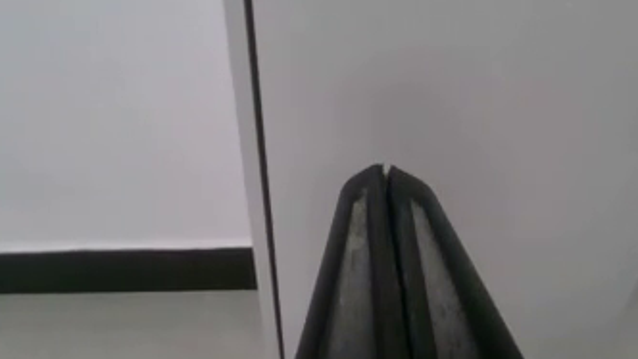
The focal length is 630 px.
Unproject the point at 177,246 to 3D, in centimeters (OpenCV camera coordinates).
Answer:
(-17.1, 8.2, 77.1)

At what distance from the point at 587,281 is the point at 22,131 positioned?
0.557 metres

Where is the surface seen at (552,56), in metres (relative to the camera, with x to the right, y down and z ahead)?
(0.110, -0.058, 0.301)

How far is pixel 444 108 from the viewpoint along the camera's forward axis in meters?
0.316

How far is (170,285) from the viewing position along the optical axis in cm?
79.6

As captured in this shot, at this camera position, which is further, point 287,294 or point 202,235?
point 202,235

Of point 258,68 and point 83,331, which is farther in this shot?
point 83,331

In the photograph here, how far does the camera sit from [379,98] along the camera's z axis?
12.20 inches

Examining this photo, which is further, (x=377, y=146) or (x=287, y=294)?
(x=287, y=294)

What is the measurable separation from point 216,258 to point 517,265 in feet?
1.490

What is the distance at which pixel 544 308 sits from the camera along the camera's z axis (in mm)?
428

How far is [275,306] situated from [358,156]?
0.409 feet

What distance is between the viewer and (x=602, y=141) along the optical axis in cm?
33.6

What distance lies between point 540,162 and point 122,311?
1.962 ft

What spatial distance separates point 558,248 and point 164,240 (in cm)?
50.4

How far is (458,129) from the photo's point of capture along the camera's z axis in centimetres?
32.5

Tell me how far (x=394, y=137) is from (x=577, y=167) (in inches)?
4.22

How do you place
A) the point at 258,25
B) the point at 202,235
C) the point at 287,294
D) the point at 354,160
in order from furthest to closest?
1. the point at 202,235
2. the point at 287,294
3. the point at 354,160
4. the point at 258,25

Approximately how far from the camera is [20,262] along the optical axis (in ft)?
2.533

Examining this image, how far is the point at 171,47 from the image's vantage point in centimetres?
60.4

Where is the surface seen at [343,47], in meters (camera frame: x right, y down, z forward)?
(0.011, -0.060, 0.291)

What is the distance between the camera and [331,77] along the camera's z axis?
301 mm

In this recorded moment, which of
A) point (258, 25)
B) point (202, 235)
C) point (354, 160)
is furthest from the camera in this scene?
point (202, 235)
